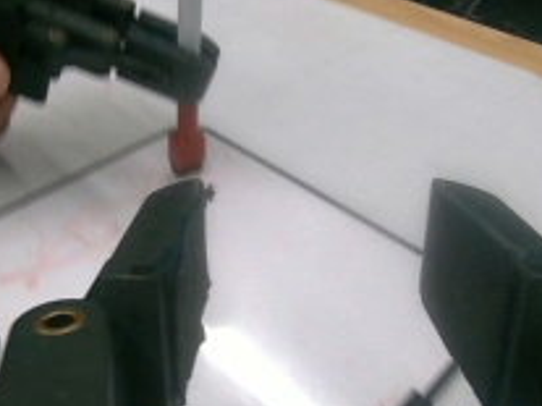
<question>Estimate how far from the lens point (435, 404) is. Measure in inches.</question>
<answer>8.0</answer>
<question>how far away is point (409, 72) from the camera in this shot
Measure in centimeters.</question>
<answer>40.6</answer>
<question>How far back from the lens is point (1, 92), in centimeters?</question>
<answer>23.7</answer>
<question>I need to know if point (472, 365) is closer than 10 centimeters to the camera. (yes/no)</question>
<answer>Yes</answer>
